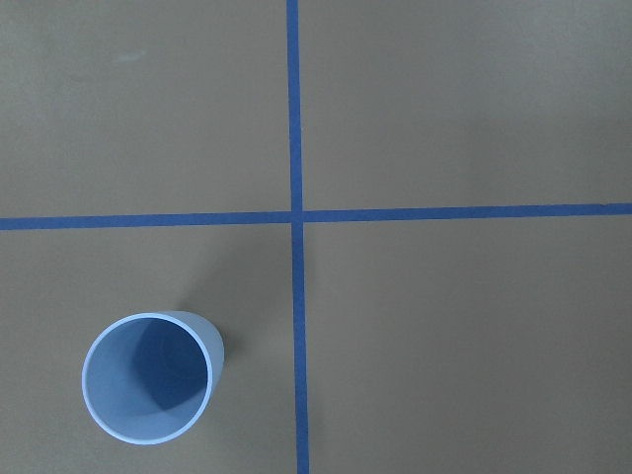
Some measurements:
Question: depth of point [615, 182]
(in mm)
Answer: 402

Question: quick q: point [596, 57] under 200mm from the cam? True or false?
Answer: False.

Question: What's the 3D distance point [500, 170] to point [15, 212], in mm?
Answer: 419

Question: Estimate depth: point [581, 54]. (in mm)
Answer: 407

